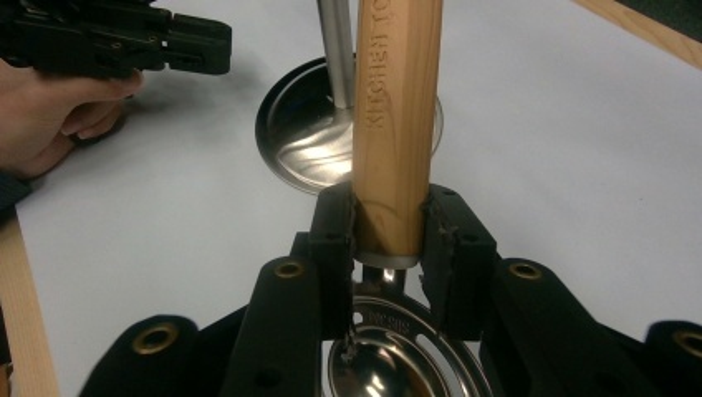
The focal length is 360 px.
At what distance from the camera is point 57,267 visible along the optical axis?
24.5 cm

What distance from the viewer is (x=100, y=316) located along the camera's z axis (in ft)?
0.74

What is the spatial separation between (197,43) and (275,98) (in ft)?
0.26

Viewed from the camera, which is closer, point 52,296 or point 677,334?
point 677,334

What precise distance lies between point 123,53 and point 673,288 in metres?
0.35

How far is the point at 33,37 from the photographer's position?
0.20m

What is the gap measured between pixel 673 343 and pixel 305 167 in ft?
0.75

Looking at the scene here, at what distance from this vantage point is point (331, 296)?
3.03 inches

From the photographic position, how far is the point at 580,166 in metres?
0.25

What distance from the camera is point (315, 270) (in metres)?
0.07

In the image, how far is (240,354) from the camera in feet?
0.17

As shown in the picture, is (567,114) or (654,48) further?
(654,48)

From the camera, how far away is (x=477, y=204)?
0.24 m

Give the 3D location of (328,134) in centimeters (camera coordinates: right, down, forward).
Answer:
(-1.7, -4.8, 27.6)

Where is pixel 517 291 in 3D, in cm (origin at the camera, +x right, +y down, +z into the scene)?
(3.0, 1.7, 6.4)

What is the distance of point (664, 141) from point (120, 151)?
41.5 cm

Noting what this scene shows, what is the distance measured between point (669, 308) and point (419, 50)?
0.22m

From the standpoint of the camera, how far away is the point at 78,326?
0.733 feet

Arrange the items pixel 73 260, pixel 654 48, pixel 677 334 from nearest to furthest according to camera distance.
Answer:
1. pixel 677 334
2. pixel 73 260
3. pixel 654 48

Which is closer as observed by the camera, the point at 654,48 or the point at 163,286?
the point at 163,286

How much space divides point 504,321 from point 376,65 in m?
0.07

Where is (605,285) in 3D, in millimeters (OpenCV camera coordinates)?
(152, 52, 213)

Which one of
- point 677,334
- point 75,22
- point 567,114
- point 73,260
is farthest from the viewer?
point 567,114
